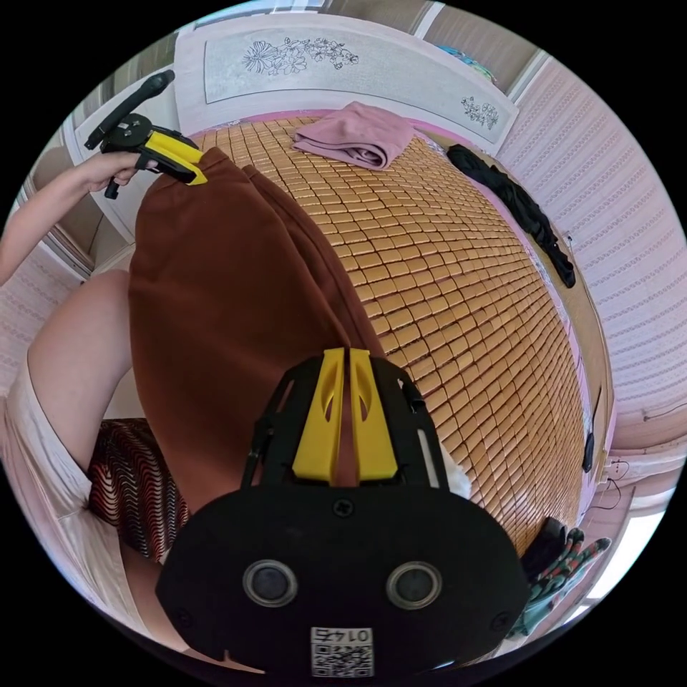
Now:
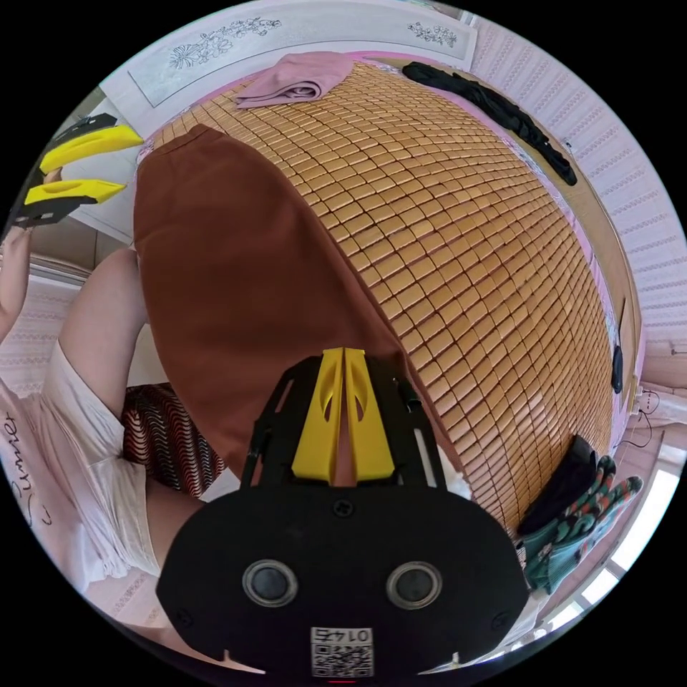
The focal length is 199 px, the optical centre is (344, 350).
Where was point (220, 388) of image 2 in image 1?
hidden
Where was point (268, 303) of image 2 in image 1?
hidden
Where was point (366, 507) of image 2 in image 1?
on the gripper
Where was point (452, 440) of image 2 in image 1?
hidden
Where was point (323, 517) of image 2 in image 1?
on the gripper
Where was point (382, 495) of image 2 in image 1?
on the gripper
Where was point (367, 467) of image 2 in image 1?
on the gripper
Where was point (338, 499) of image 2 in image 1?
on the gripper
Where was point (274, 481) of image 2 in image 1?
on the gripper
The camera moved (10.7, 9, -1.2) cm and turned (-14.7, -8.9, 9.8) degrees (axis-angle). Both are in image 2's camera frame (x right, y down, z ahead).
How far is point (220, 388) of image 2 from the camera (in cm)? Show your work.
In image 1: hidden, so can't triangulate
Depth: about 21.6 cm
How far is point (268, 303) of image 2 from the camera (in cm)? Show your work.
In image 1: hidden, so can't triangulate
Depth: about 22.0 cm
